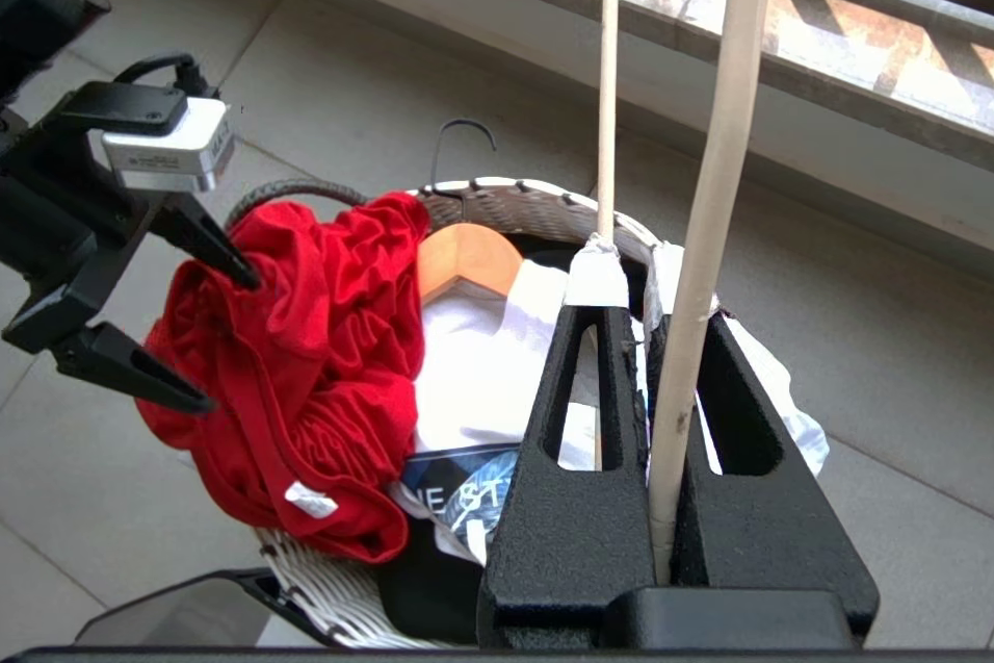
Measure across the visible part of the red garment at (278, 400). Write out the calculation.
True size ~ 20.6 cm
Endpoints: (267, 527), (297, 204)
Size in pixels = sqrt((297 - 267)**2 + (527 - 204)**2) = 324 px
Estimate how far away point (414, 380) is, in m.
0.480
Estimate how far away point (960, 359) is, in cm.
72.2
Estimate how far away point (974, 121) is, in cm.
51.2
